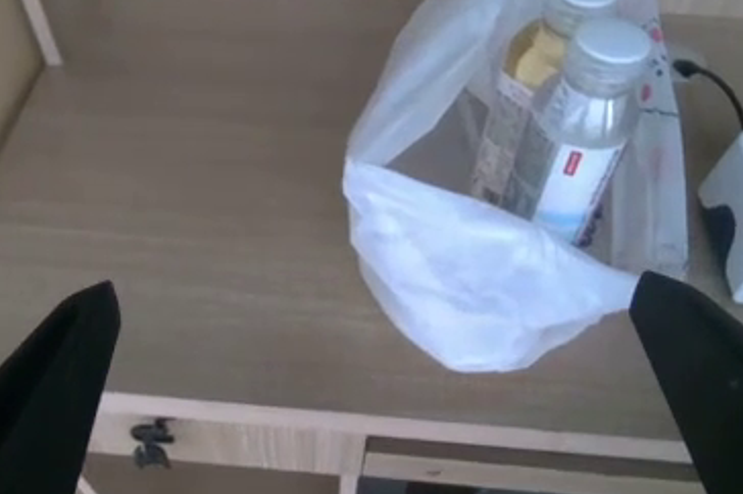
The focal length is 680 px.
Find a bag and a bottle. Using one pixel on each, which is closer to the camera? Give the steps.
Bag: at (484, 286), depth ≈ 38.8 cm
Bottle: at (584, 103), depth ≈ 34.9 cm
Depths: 34.9 < 38.8
Closer: bottle
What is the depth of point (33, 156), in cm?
56.9
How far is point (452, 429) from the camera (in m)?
0.440
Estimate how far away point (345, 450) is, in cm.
52.8
